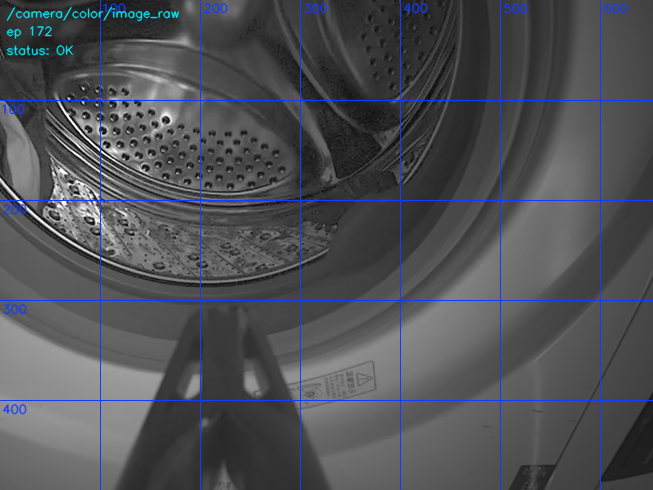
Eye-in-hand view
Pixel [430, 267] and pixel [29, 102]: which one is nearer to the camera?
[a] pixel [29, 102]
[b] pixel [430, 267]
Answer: [b] pixel [430, 267]
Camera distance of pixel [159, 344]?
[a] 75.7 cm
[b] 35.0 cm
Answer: [b] 35.0 cm
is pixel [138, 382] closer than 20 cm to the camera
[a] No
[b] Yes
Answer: [a] No
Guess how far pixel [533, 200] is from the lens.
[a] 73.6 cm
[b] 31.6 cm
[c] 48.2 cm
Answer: [b] 31.6 cm
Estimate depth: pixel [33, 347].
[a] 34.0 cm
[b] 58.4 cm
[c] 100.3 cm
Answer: [a] 34.0 cm
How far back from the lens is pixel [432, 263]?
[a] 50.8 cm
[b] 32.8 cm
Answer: [b] 32.8 cm
